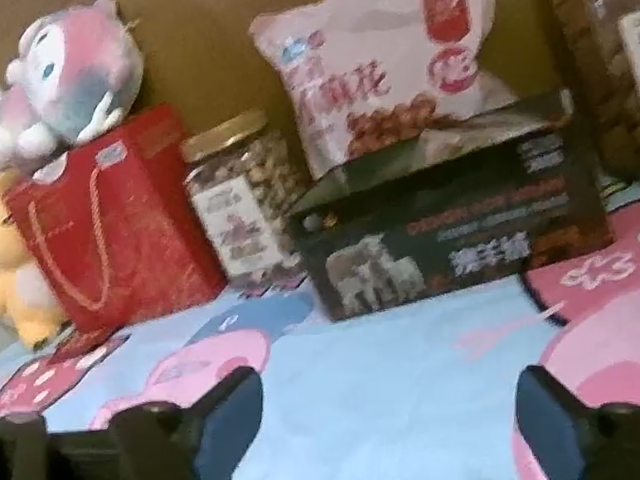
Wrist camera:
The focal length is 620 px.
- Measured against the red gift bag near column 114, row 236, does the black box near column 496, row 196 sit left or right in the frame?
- Right.
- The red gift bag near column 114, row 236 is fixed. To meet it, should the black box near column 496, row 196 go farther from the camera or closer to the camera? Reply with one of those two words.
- Farther.
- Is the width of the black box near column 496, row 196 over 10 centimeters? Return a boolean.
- True
